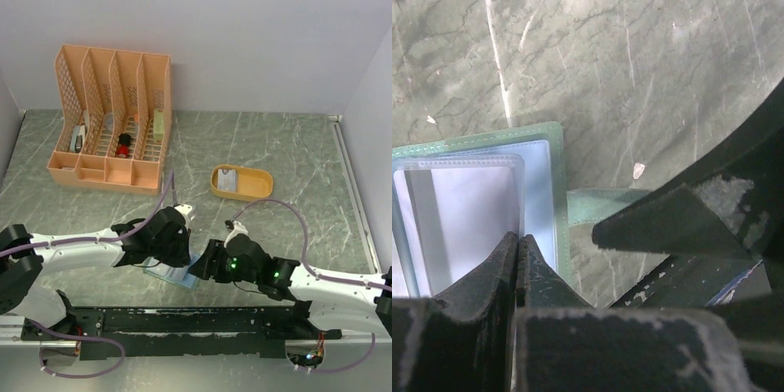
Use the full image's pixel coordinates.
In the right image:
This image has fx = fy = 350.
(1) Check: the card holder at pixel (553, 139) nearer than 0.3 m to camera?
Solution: Yes.
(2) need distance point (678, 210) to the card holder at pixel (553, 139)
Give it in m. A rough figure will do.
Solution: About 0.07 m.
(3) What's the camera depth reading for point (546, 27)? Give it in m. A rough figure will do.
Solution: About 0.17 m.
